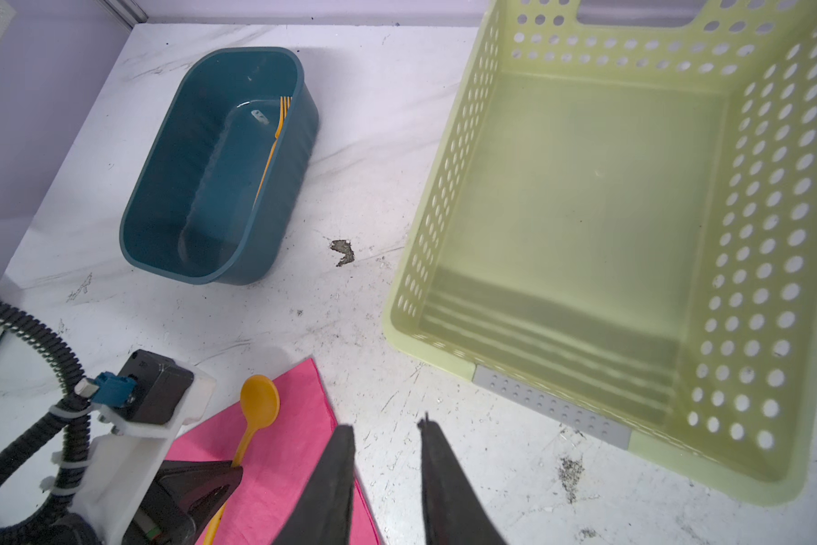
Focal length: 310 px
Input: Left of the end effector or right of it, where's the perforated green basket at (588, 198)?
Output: For the perforated green basket at (588, 198), it's right.
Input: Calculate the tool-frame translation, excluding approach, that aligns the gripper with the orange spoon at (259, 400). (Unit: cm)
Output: The in-plane displacement from the gripper axis to the orange spoon at (259, 400) amounts to 11.2 cm to the left and 14.8 cm down.
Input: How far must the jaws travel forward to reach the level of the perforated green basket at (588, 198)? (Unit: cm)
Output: The perforated green basket at (588, 198): 19.6 cm.
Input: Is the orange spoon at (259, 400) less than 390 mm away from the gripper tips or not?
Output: yes
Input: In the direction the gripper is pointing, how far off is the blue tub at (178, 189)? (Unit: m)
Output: Roughly 0.300 m ahead of the tips.
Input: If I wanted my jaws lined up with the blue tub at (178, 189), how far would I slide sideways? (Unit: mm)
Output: For the blue tub at (178, 189): 237 mm to the left.
